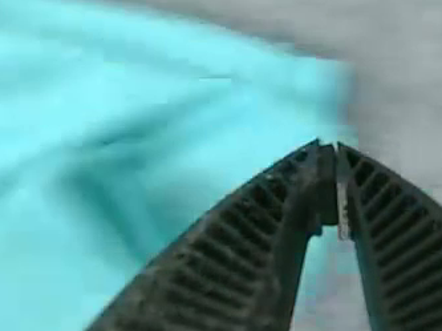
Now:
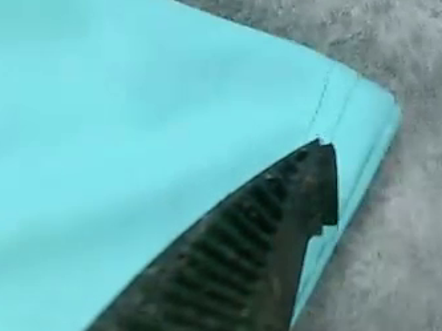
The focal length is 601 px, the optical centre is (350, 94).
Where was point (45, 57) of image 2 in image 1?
[21, 66]
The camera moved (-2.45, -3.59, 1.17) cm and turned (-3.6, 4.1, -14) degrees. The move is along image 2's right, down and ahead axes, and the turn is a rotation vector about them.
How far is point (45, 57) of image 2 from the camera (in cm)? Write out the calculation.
Same point in image 1: (21, 66)
Lens distortion: small
With the camera's turn undone = (21, 66) rotated by (3.6, -4.1, 14) degrees = (-18, -62)
Shift in y = -62 - 57 = -119 px
Pixels from centre = -62 - 94 = -156 px
Depth = (focal length * move down - pixels from centre * move ahead) / shift = (601 * (-3.59) - (-156) * 1.17) / (-119) = (-2157.59 - (-182.52)) / (-119) = -1975.07 / (-119) = 16.6 cm
